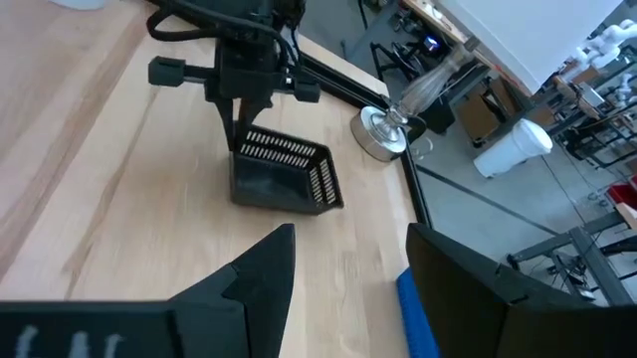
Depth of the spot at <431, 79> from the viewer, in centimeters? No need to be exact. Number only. 57
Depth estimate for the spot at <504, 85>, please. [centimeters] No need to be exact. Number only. 330
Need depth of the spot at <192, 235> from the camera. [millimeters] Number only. 360
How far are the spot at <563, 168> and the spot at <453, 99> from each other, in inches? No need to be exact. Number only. 93
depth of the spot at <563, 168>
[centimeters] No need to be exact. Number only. 433
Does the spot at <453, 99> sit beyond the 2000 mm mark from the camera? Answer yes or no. yes
